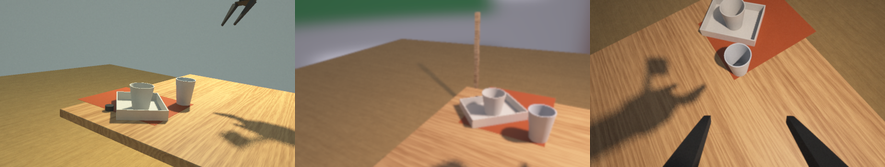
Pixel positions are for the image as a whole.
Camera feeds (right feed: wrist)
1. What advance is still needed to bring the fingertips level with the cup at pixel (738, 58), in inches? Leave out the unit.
14.6
